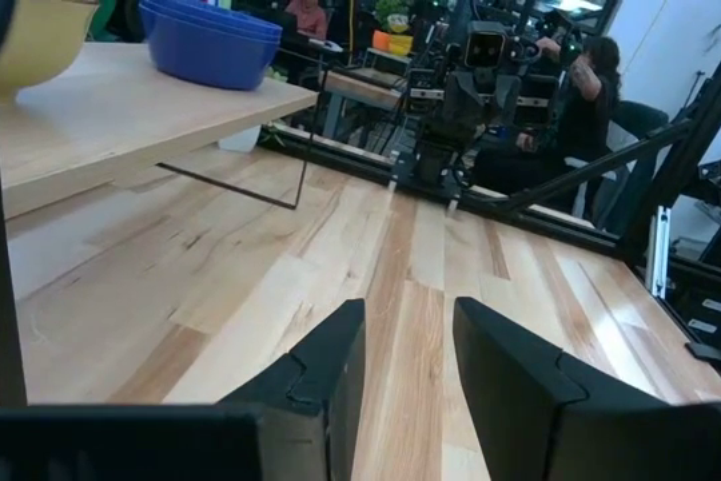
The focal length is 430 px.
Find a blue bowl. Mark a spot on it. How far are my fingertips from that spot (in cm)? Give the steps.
Where the fingertips would meet: at (414, 320), depth ≈ 11.0 cm
Blue bowl: at (215, 59), depth ≈ 35.6 cm
Ahead = object depth - fingertip depth = 35.6 - 11.0 = 24.6 cm
Right of the fingertips ≈ -14.1 cm
Down from the fingertips ≈ -17.2 cm
Straight-line distance = sqrt(ahead^2 + right^2 + down^2) = sqrt(24.6^2 + (-14.1)^2 + (-17.2)^2) = 33.2 cm
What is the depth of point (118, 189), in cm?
47.9
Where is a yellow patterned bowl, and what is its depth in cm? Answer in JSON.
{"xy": [48, 27], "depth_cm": 18.4}
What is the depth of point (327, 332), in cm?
8.4
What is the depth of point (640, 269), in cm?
71.5
